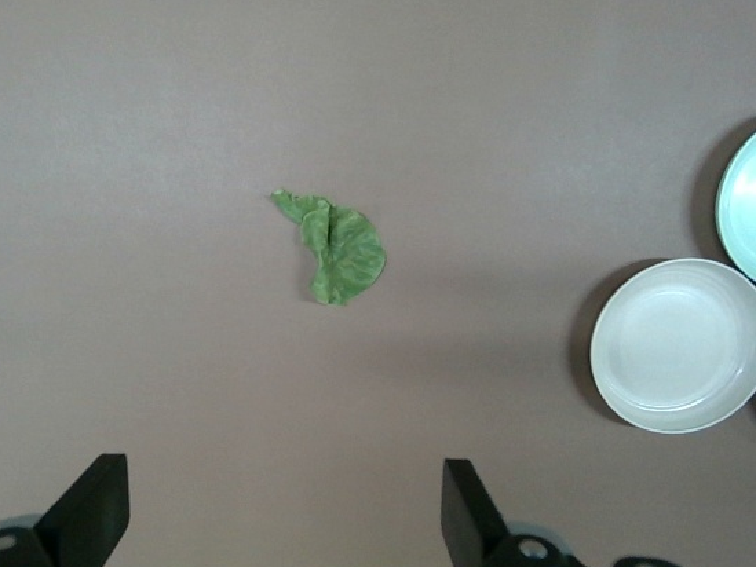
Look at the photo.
<question>For the green lettuce leaf, what's the left/right correction for the gripper? Roughly is fine.</question>
<answer>right: 33 mm</answer>
<question>Looking at this photo, what's the depth of the green lettuce leaf? Roughly is fine.</question>
<answer>584 mm</answer>
